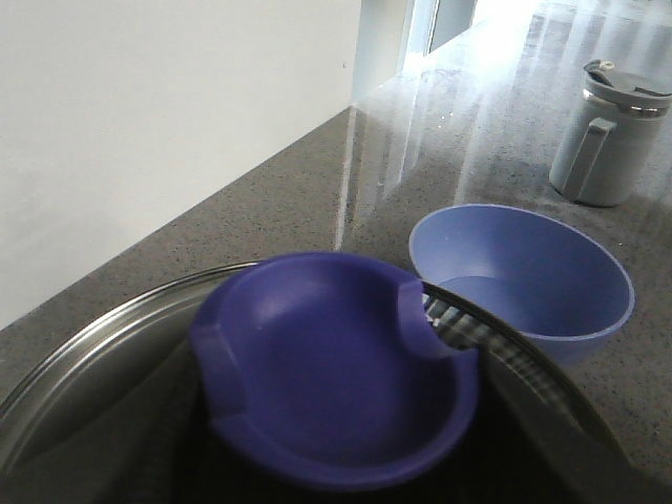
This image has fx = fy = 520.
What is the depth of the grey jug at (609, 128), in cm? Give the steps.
Real size ≈ 14.0 cm
Edges: (579, 201), (632, 73)
Size in pixels = √((632 - 579)² + (201 - 73)²) = 139 px
Distance = focal length · real size / size in pixels = 520 · 14.0 / 139 = 52.4 cm
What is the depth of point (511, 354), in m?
0.174
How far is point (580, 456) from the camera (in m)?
0.079
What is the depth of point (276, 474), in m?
0.086
